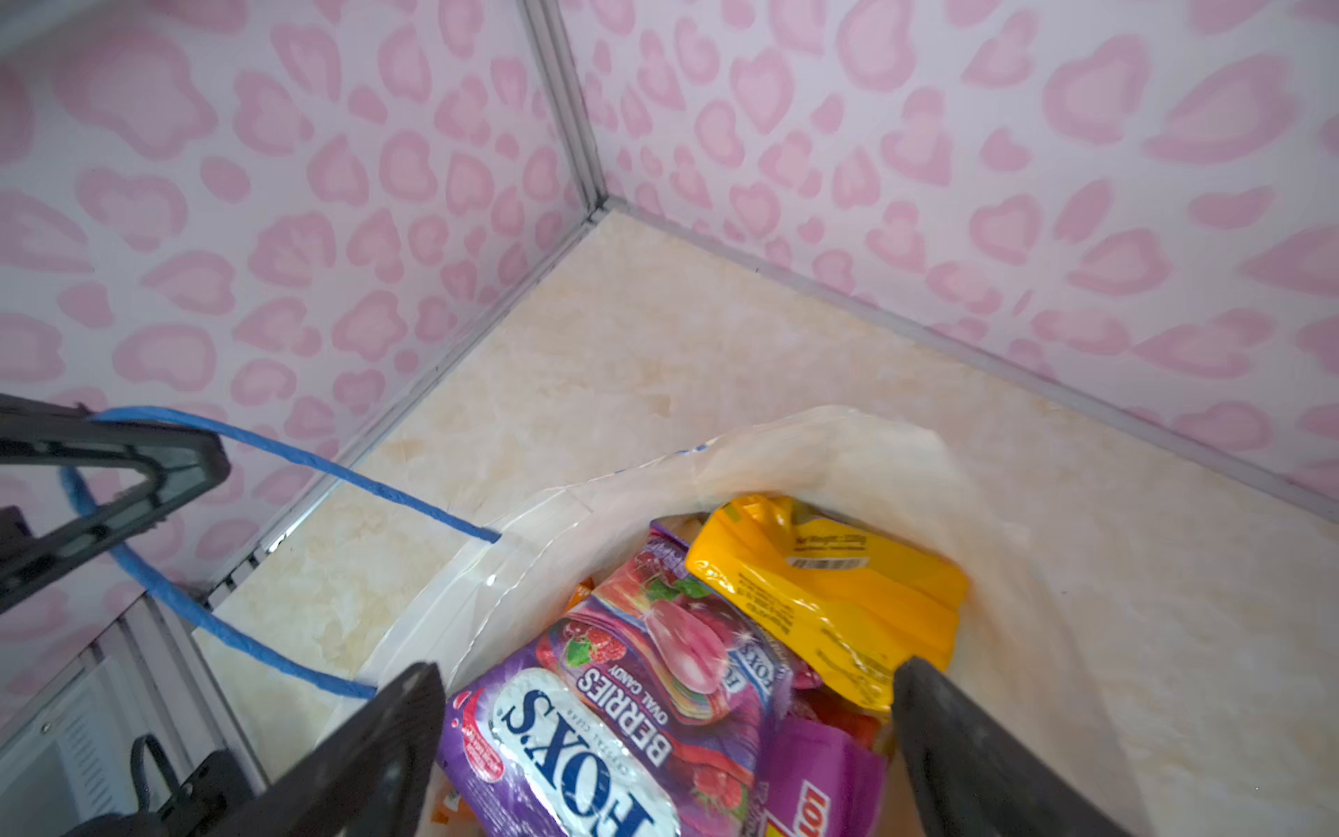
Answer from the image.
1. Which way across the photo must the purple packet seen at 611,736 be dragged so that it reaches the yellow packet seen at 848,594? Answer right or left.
Right
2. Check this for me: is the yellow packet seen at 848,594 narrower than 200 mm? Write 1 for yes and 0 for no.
1
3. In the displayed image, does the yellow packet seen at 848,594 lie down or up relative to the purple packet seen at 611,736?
Up
